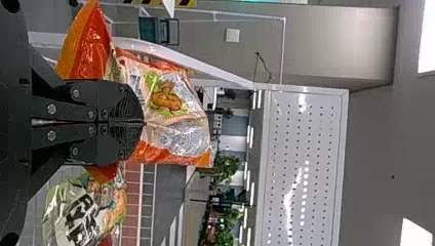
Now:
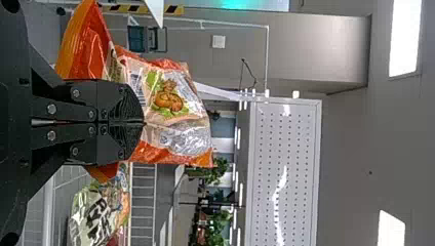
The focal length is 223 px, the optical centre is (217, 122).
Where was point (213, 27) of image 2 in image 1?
[227, 19]
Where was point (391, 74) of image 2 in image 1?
[420, 70]
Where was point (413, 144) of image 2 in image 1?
out of view
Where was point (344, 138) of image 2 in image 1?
[364, 139]
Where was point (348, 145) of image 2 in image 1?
[368, 146]
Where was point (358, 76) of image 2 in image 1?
[383, 72]
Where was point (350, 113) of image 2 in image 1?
[371, 112]
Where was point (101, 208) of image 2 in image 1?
[85, 206]
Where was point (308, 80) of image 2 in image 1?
[328, 76]
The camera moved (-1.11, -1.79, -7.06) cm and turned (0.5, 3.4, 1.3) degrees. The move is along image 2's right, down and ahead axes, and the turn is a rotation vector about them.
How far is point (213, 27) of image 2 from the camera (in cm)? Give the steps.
In image 1: (227, 19)
Lens distortion: small
Corrected for the turn = (227, 19) rotated by (-0.5, -3.4, -1.3) degrees = (211, 21)
Parallax in y = 21 − 27 = -6 px, too small to triangulate
Depth by eye ≈ 220.8 cm
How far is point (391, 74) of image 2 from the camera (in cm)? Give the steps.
In image 1: (420, 70)
Lens distortion: small
Corrected for the turn = (420, 70) rotated by (-0.5, -3.4, -1.3) degrees = (396, 70)
Parallax in x = 396 − 391 = 5 px, too small to triangulate
Depth by eye ≈ 193.7 cm
